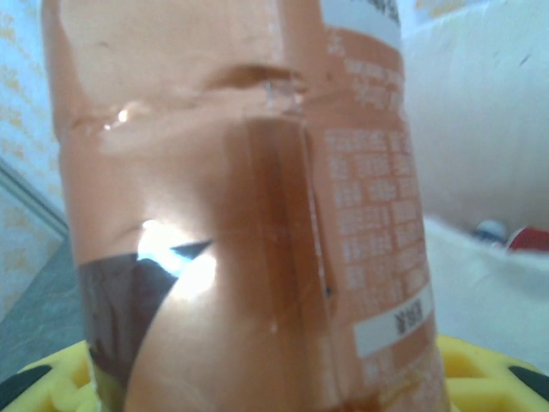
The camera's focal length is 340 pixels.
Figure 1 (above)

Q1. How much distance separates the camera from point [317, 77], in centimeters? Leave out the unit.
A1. 6.0

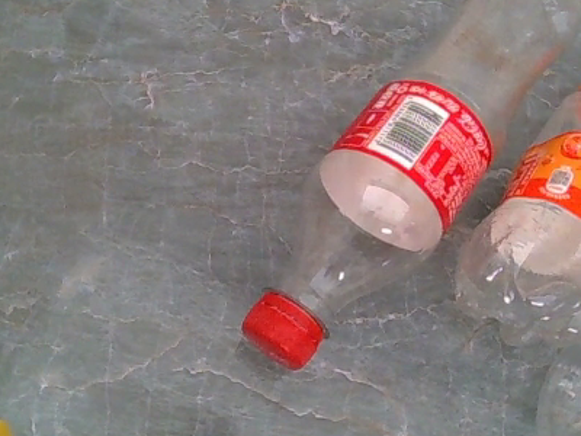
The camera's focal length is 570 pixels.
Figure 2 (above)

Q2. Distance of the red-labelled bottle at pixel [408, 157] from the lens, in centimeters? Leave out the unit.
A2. 22.6

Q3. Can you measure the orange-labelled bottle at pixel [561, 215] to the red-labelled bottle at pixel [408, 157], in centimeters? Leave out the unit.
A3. 6.9

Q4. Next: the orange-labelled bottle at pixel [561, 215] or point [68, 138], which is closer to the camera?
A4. orange-labelled bottle at pixel [561, 215]

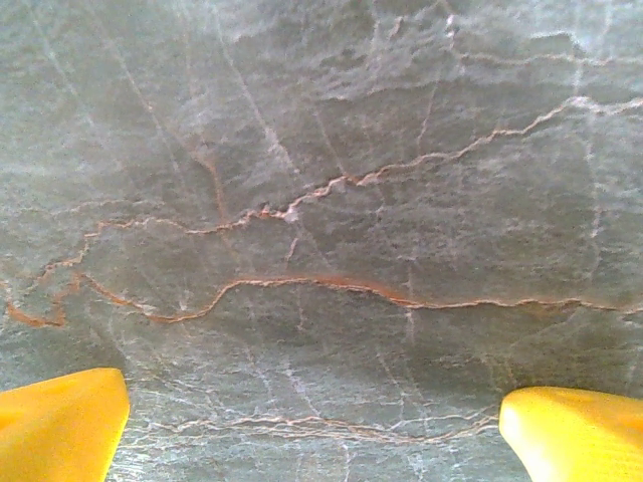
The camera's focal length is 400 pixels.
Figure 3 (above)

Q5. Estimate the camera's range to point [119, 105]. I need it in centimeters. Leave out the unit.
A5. 6.6

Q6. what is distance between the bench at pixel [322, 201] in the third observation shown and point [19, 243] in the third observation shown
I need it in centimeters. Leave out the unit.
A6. 6.4

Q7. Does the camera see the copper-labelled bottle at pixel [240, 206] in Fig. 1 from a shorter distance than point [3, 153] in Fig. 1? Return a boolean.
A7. true

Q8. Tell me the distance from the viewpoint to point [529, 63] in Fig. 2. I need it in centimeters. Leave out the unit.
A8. 27.7

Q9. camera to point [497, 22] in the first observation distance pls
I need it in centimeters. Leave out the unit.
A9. 27.6

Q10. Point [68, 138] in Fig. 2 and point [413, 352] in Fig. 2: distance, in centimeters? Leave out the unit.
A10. 19.1

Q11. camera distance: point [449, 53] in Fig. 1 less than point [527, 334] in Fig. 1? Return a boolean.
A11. false

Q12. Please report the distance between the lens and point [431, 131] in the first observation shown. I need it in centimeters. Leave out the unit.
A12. 32.3

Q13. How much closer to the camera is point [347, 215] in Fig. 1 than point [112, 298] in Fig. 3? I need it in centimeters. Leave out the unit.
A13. 2.6

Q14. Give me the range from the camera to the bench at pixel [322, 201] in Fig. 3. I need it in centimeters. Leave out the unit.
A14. 7.1

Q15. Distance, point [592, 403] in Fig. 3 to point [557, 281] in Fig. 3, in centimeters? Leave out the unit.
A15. 2.4

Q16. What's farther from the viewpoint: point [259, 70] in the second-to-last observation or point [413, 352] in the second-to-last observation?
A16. point [259, 70] in the second-to-last observation

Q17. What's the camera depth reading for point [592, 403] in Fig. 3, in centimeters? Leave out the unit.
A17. 7.3

